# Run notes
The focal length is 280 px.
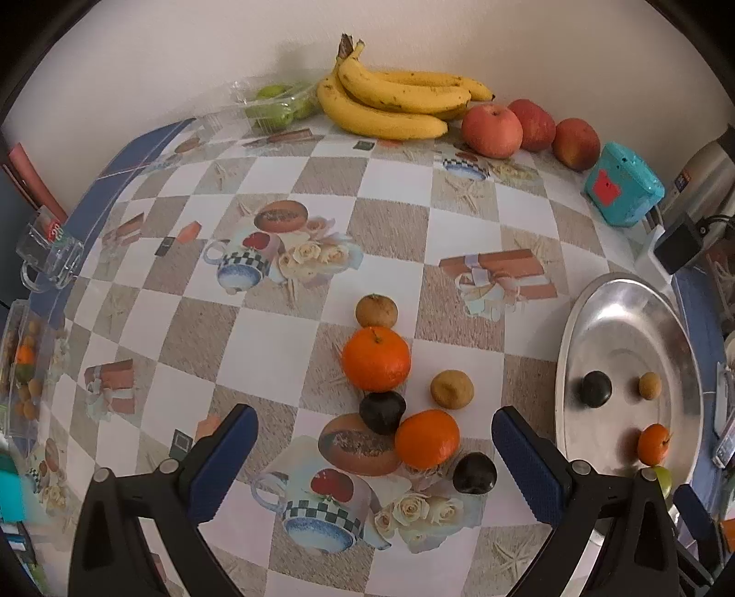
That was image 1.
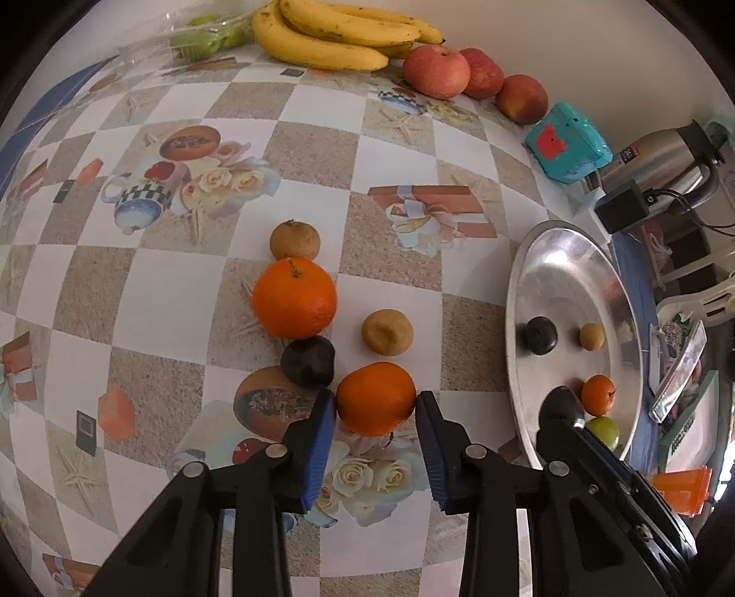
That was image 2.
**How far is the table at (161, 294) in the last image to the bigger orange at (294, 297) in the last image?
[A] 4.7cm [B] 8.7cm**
B

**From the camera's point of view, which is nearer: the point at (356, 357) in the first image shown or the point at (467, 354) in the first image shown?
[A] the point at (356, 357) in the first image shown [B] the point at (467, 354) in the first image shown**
A

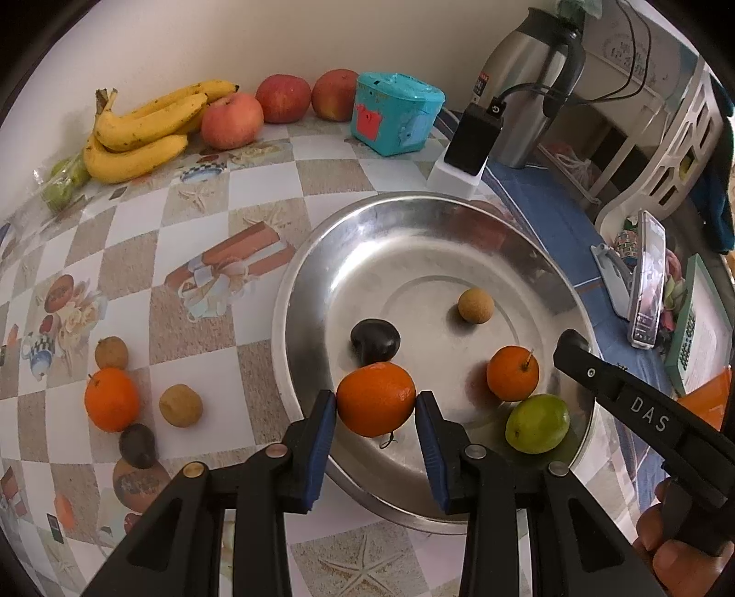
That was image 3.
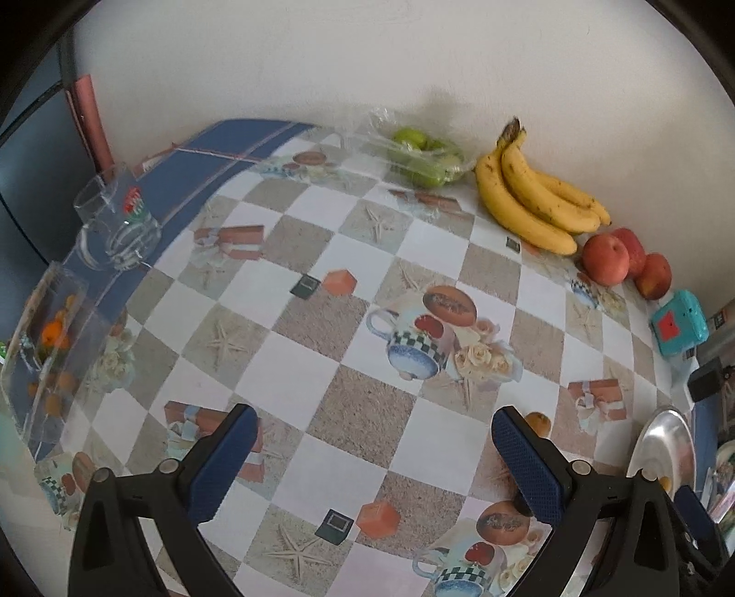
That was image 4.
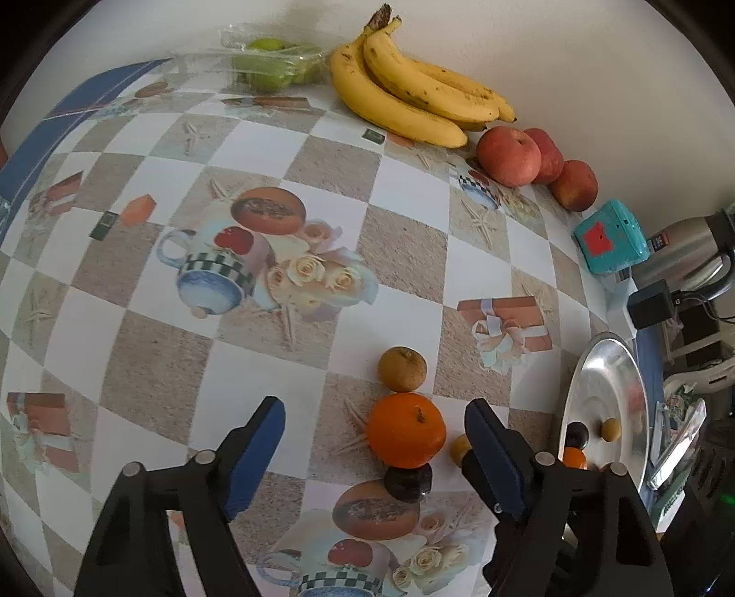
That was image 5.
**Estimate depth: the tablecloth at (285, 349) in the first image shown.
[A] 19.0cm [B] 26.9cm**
A

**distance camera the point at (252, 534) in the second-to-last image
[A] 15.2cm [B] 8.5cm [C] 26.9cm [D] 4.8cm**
A

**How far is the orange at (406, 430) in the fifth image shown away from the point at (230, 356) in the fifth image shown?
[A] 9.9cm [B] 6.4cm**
A

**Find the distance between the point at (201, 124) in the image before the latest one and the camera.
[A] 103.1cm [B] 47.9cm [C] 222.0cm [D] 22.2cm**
B

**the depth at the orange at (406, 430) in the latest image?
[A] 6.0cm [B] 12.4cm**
B

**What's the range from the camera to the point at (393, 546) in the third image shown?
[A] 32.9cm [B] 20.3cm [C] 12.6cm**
C

